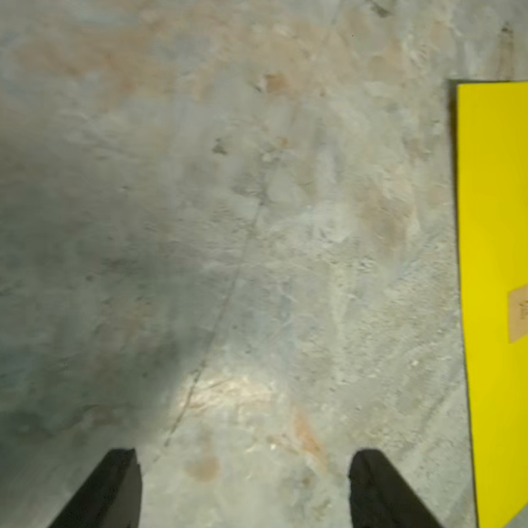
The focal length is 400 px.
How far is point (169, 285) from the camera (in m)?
0.124
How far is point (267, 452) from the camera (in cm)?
14.5
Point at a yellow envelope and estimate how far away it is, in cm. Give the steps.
Position in the image: (516, 155)
Edges: (514, 82), (527, 503)
Span in the image = √((527 − 514)² + (503 − 82)²) = 421 px
Real span ≈ 22.2 cm
Distance = focal length × real span ÷ span in the image = 400 × 22.2 ÷ 421 = 21.1 cm
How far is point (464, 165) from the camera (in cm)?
18.5
